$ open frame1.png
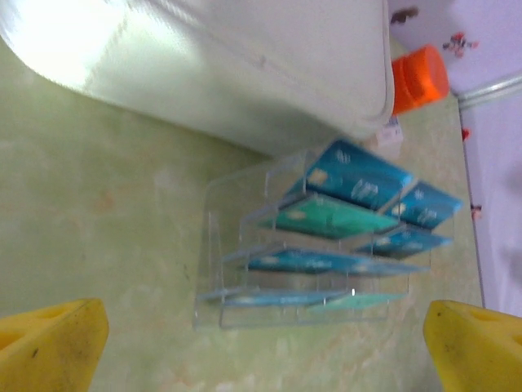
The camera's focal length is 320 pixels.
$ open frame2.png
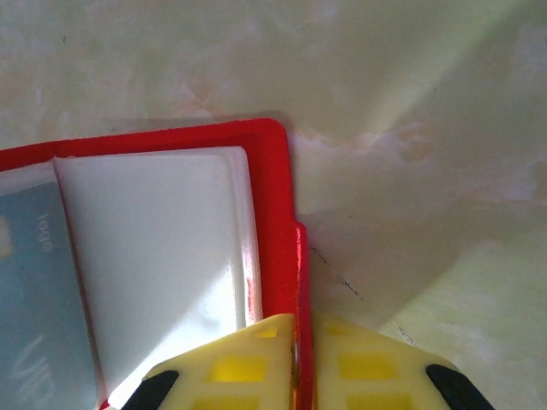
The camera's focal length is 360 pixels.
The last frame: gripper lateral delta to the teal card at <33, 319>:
3 inches left
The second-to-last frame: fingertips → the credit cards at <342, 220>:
5 inches
